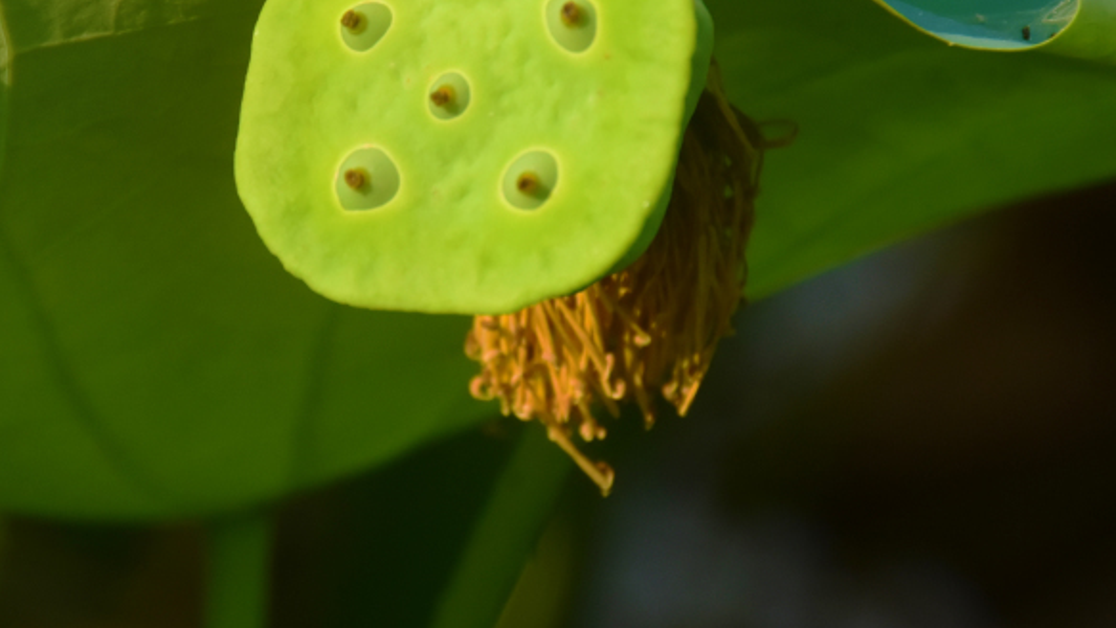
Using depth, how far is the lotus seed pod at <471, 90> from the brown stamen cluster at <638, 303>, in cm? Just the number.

3.7

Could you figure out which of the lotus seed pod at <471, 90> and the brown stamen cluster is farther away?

brown stamen cluster

